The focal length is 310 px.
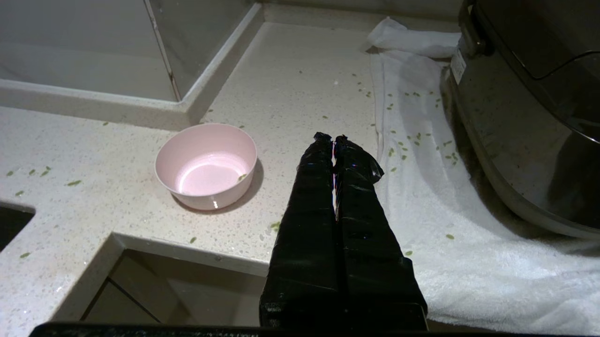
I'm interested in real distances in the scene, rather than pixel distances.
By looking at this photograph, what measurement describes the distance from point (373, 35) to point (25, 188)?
0.62 meters

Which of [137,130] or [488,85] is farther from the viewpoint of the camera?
[137,130]

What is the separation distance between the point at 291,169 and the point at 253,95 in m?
0.18

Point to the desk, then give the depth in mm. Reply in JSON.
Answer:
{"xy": [291, 88], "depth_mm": 551}

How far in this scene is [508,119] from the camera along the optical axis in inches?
12.54

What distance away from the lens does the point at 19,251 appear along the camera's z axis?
13.47 inches

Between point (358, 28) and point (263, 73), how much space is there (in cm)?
27.5

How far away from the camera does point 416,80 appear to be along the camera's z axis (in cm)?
56.4

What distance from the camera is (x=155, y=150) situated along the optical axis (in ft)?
1.44

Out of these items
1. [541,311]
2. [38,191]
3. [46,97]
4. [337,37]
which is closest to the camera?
[541,311]

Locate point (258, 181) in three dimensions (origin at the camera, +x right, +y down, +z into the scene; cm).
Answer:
(-5.7, 1.6, 40.7)

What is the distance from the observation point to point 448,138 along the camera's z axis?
0.47 m

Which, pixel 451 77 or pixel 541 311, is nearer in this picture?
pixel 541 311

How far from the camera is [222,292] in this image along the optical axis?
0.45m

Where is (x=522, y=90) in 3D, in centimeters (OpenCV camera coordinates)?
(21.4, -7.6, 29.8)

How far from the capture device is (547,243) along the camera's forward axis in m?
0.35

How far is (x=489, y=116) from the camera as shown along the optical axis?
352mm

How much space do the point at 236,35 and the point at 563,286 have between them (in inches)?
24.31
